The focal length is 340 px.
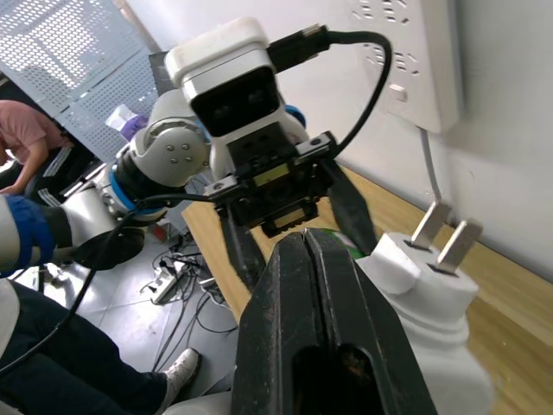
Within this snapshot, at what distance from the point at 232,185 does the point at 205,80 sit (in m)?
0.060

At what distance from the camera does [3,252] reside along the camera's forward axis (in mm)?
267

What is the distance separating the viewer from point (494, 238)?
15.32 inches

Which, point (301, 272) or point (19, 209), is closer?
point (301, 272)

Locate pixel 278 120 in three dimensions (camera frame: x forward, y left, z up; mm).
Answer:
(199, -1, 49)

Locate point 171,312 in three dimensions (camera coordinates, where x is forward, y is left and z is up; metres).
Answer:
(1.521, 0.478, -0.490)

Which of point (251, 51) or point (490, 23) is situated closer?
point (251, 51)

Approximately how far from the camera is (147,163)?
0.273 metres

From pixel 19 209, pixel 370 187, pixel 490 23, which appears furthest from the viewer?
pixel 370 187

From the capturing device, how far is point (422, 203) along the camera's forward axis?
46.0cm

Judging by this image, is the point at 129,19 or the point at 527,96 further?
the point at 129,19

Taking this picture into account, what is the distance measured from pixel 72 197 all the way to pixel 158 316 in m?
1.374

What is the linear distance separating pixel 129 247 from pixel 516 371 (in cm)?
37.7

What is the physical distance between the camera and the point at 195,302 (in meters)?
1.488

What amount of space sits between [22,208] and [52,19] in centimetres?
119.9

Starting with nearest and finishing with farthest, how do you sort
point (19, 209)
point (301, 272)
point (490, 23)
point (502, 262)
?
point (301, 272) < point (490, 23) < point (19, 209) < point (502, 262)

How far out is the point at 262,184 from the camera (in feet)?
0.649

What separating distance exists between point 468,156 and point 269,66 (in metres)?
0.262

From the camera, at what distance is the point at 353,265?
75mm

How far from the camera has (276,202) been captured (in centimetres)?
20.9

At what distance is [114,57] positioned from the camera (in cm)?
126.0

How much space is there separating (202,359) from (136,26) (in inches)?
50.11

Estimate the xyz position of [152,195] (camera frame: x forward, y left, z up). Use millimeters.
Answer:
(299, 111, 8)
